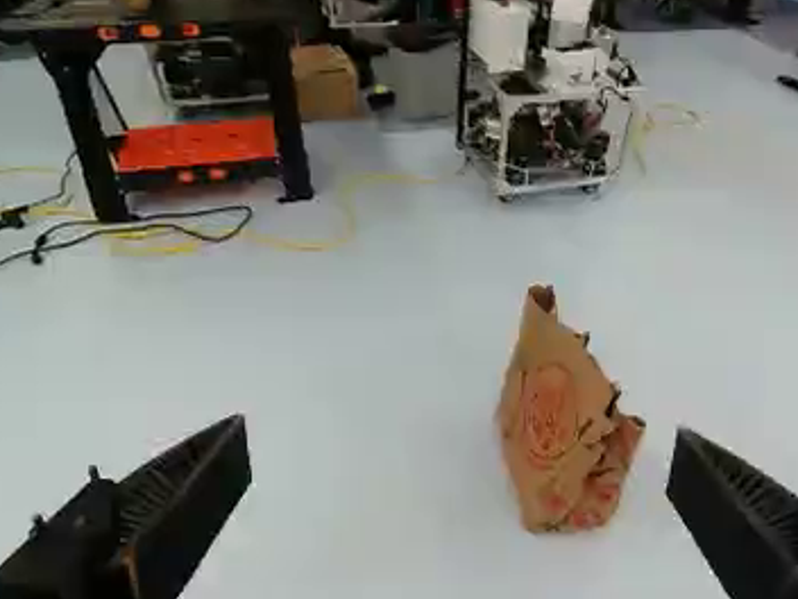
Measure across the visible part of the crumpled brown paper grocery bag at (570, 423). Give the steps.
True span ≈ 40.1 cm
Opposite edges: (570, 327), (570, 532)
Apparent span = 532 − 327 = 205 px
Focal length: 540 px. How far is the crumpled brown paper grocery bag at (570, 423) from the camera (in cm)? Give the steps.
Distance from the camera = focal length × true span ÷ apparent span = 540 × 40.1 ÷ 205 = 105.6 cm
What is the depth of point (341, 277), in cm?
168.8
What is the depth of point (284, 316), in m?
1.551
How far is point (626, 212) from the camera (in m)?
2.040
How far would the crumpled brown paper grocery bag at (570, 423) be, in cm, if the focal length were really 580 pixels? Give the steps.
Distance from the camera = focal length × true span ÷ apparent span = 580 × 40.1 ÷ 205 = 113.5 cm
